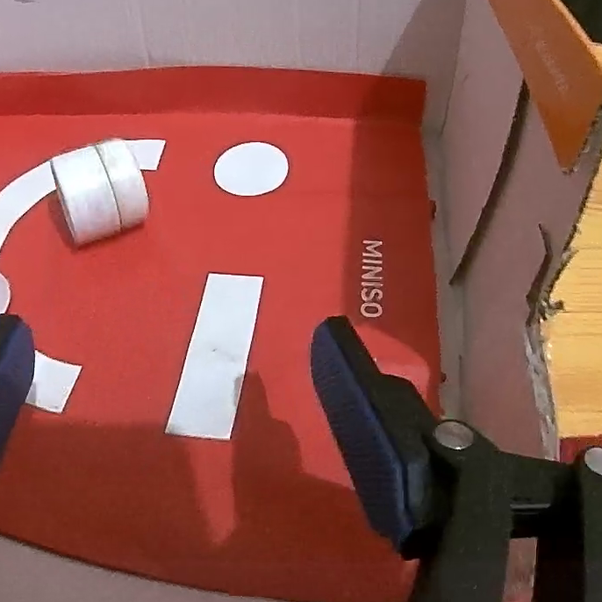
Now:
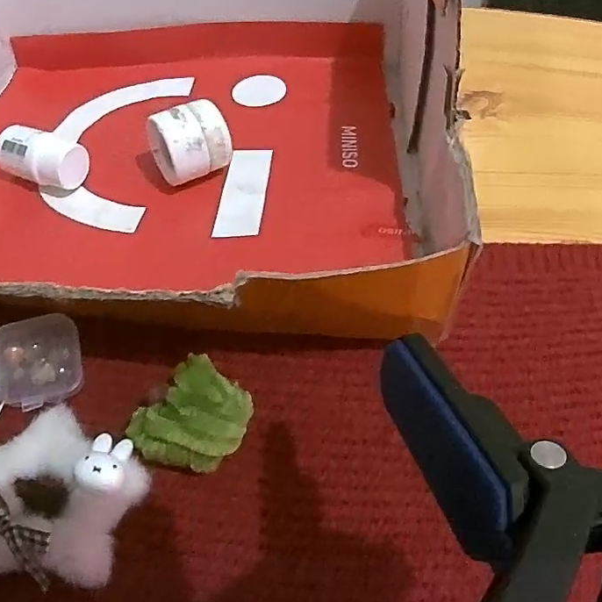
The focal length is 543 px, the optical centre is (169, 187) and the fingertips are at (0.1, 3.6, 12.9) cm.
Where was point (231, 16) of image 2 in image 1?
[222, 57]
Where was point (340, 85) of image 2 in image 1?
[363, 165]
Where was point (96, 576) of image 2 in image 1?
out of view
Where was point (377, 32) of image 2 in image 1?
[418, 89]
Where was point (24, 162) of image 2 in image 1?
out of view
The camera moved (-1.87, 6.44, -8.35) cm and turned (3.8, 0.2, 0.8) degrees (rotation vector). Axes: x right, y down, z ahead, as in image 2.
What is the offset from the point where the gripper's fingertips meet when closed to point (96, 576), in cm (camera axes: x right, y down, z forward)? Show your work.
Match in image 1: out of view, so can't triangulate
Depth by eye ≈ 13.0 cm
Right of the camera ≈ -2.2 cm
Down from the camera ≈ 11.6 cm
From the fingertips = (right, down, depth) - fingertips = (-2.2, 11.6, 13.0) - (0.1, 3.6, 12.9) = (-2.3, 8.0, 0.1) cm
If I closed now, would that point be between the fingertips? no
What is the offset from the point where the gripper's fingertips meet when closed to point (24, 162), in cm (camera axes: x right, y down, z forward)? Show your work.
Match in image 1: out of view, so can't triangulate
Depth by eye ≈ 26.7 cm
Right of the camera ≈ -7.3 cm
Down from the camera ≈ -1.2 cm
From the fingertips = (right, down, depth) - fingertips = (-7.3, -1.2, 26.7) - (0.1, 3.6, 12.9) = (-7.4, -4.8, 13.8) cm
If I closed now, would that point be between the fingertips? no
